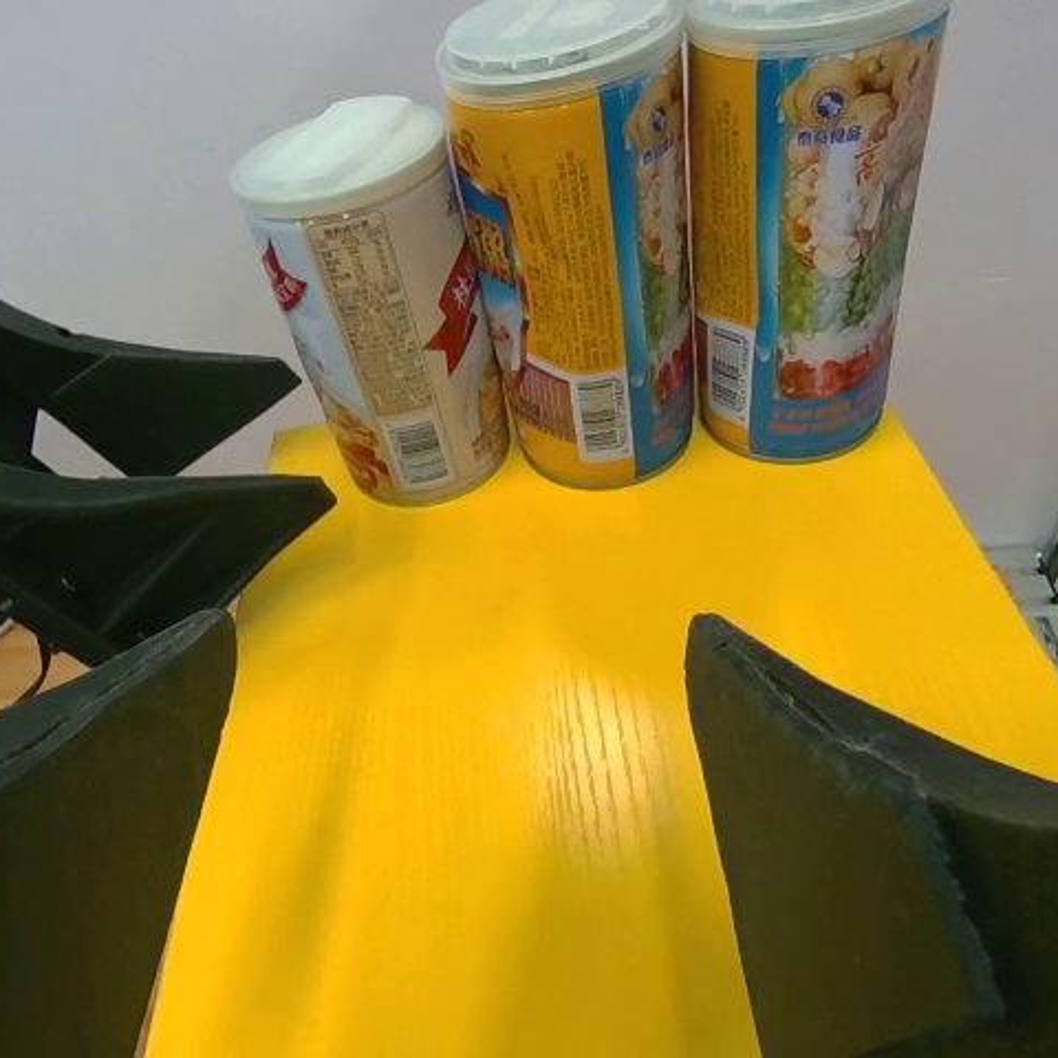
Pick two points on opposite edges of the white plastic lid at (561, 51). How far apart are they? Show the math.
Real size ≈ 6.1 cm
Opposite edges: (439, 51), (671, 51)
Size in pixels = 671 − 439 = 232 px
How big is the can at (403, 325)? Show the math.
Real size ≈ 13.2 cm
Opposite edges: (322, 113), (466, 490)
Size in pixels = √((466 − 322)² + (490 − 113)²) = 404 px
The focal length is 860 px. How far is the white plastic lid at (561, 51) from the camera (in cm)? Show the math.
Depth = focal length × real size ÷ size in pixels = 860 × 6.1 ÷ 232 = 22.6 cm
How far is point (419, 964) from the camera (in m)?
0.201
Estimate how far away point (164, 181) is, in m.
0.548
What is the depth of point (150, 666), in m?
0.116
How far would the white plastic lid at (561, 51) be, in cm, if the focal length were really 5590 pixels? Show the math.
Depth = focal length × real size ÷ size in pixels = 5590 × 6.1 ÷ 232 = 147.0 cm
